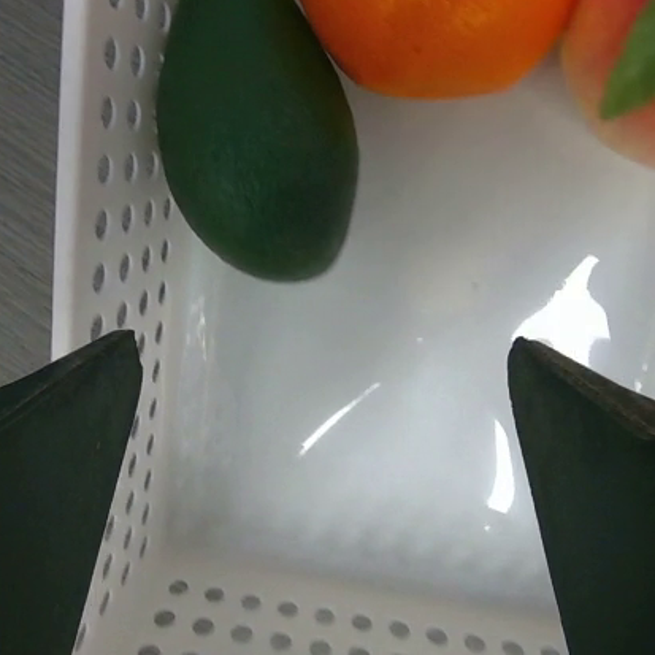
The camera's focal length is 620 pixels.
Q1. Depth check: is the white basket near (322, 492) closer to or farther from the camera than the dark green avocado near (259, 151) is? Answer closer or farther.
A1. farther

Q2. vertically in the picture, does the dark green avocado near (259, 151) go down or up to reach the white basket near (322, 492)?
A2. down

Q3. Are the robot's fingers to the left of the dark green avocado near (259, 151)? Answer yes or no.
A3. no

